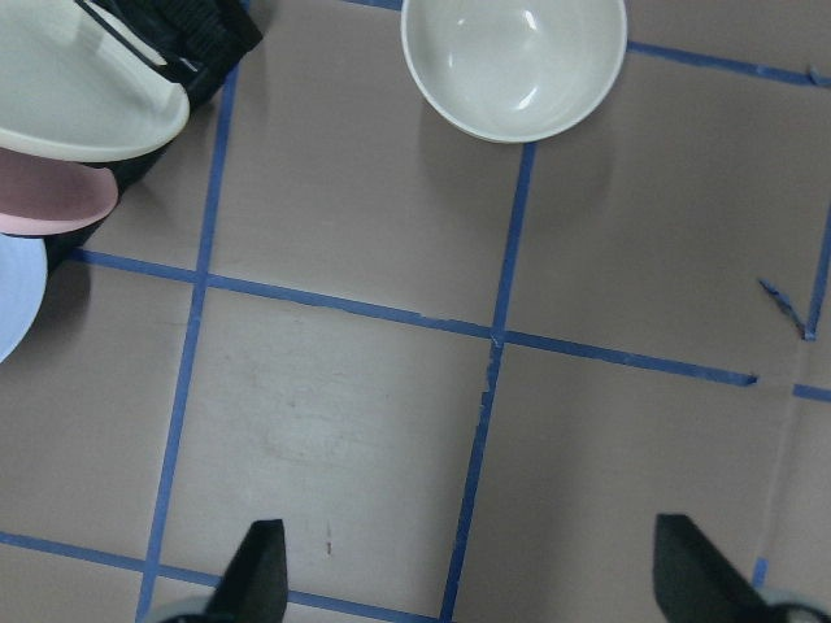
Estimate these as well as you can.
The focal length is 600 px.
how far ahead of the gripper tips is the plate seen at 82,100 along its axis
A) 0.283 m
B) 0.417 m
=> A) 0.283 m
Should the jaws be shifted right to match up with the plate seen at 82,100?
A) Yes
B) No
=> B) No
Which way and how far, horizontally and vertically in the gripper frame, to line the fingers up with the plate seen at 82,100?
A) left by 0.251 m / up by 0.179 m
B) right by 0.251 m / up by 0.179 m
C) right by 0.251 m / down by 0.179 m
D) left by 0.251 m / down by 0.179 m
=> A) left by 0.251 m / up by 0.179 m
